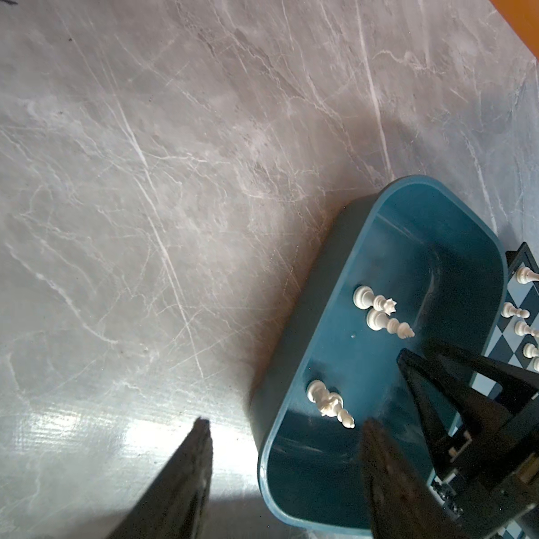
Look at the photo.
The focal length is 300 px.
[INFO] the pawn at (512, 313) horizontal offset from tool tip (inches): right: 9.8
[INFO] fingertips to the pawn at (512, 313) along approach axis (inches): 8.2
